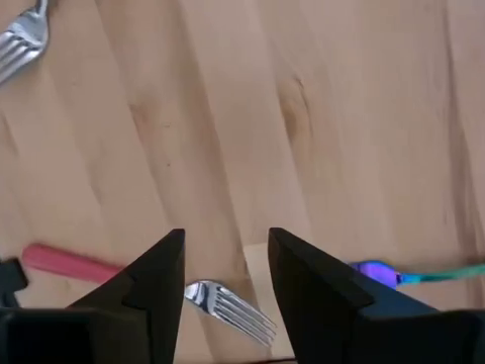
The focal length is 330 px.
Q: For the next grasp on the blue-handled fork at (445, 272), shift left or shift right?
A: Right
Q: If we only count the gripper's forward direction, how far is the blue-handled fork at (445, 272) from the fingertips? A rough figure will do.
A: Around 7 cm
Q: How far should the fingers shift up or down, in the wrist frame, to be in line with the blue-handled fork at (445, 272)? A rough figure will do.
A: 6 cm down
